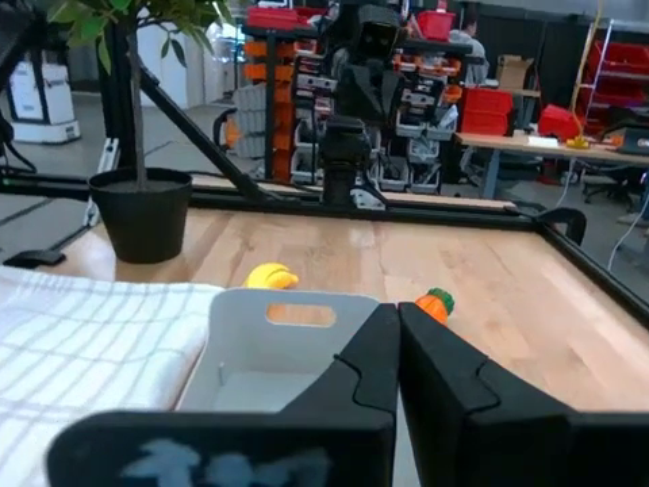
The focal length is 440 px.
> How big is the gap between the gripper tips and the container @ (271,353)?
It measures 280 millimeters.
> The banana: still ahead of the fingertips after they advance 200 millimeters in the direction they face? (Y/N)
Y
> What's the lateral misalignment of the banana relative to the jaws?
For the banana: 97 millimeters to the left.
